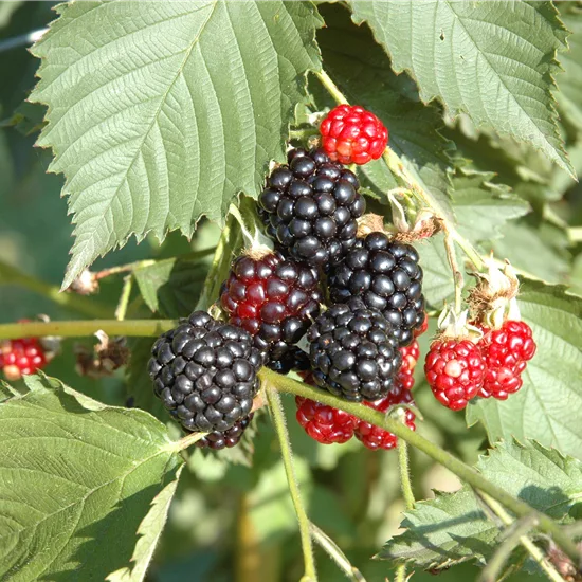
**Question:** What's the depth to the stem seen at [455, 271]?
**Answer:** 0.265 m

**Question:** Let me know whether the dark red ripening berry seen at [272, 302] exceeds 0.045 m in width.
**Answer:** No

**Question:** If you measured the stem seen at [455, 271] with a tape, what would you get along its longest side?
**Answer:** 0.018 m

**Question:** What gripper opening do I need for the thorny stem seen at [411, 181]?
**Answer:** 0.003 m

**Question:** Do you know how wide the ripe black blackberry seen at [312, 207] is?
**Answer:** 0.020 m

